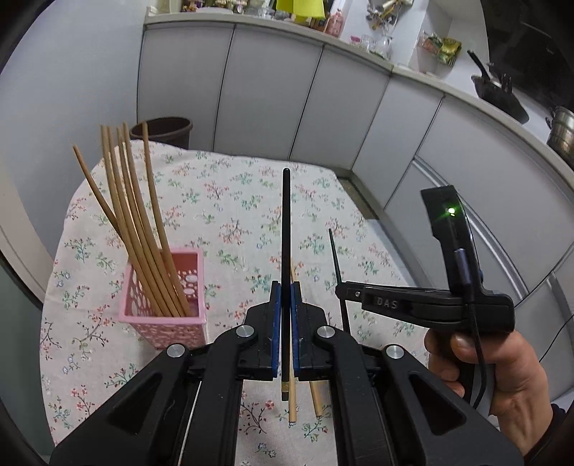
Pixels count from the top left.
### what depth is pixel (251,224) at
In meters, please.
0.386

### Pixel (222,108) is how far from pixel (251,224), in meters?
0.753

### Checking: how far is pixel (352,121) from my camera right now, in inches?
40.4

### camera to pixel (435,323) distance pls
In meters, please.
0.114

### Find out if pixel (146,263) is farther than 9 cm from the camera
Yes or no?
Yes

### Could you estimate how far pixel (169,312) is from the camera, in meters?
0.194

